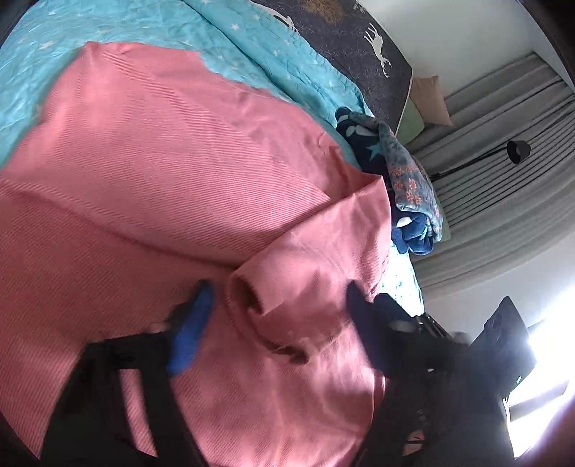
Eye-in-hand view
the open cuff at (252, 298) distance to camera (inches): 4.9
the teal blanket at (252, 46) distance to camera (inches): 14.8
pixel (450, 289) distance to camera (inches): 34.2
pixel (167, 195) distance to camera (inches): 4.8
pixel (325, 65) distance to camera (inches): 21.3
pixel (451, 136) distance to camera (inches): 37.9
